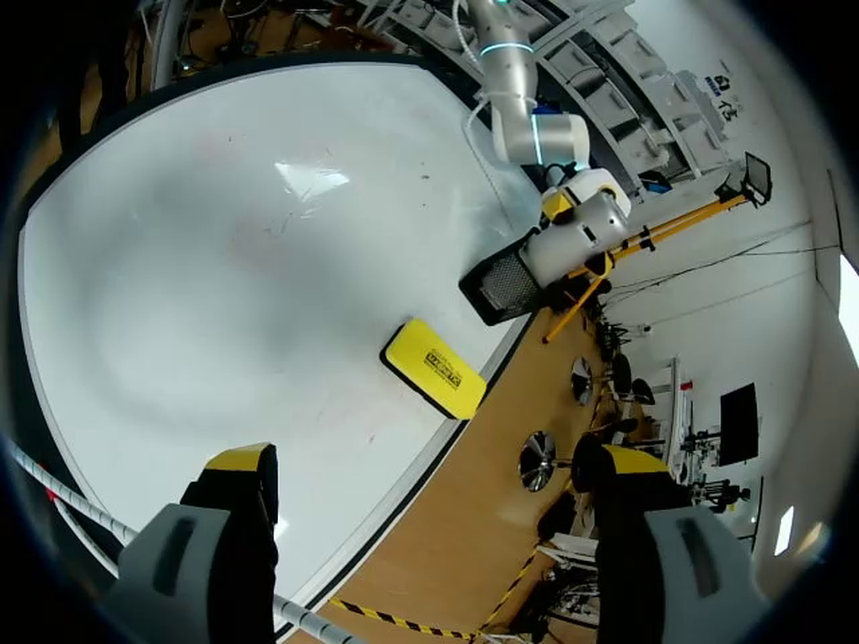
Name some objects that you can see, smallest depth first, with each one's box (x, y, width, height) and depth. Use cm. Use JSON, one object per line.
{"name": "yellow whiteboard eraser", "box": [380, 319, 107, 101], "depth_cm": 25.9}
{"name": "gray storage bin", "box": [619, 126, 51, 47], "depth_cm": 107.0}
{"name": "round metal stool", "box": [518, 432, 54, 60], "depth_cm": 145.5}
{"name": "round metal stool", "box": [570, 357, 23, 50], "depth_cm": 192.8}

